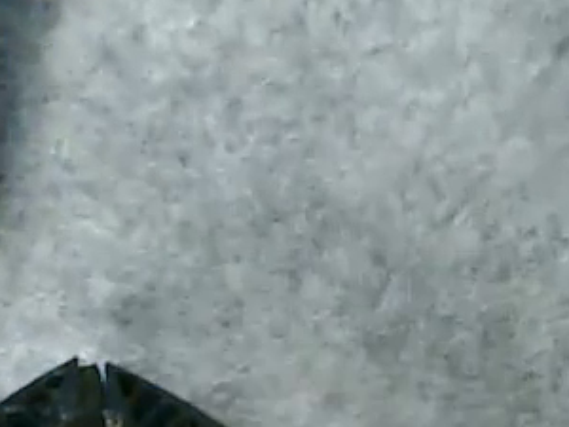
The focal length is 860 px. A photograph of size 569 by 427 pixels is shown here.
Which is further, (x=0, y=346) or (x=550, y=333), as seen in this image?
(x=550, y=333)

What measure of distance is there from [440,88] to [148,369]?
61 millimetres

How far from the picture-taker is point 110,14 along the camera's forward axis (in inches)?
4.63

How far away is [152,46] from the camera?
12.0 cm

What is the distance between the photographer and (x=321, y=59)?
12.6cm

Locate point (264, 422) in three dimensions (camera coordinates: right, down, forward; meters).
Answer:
(-0.003, 0.034, 0.140)

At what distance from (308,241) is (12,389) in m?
0.051

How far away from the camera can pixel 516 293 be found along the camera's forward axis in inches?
5.66

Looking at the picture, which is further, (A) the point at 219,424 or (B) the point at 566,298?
(B) the point at 566,298

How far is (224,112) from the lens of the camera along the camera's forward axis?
0.410ft

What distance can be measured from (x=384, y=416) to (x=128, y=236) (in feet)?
0.174

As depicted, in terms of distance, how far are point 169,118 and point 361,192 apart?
0.031m

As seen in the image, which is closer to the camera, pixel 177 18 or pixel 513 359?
pixel 177 18

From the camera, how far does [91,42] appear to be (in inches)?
4.65

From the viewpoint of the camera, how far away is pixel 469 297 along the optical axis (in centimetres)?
14.2

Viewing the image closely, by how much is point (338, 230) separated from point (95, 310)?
0.039 m

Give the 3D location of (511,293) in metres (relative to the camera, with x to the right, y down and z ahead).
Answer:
(0.036, 0.013, 0.144)

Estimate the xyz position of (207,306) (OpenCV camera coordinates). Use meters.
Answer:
(-0.012, 0.014, 0.132)

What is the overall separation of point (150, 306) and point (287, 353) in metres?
0.024

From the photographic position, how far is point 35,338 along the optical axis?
0.417 ft

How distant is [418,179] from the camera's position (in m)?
0.135
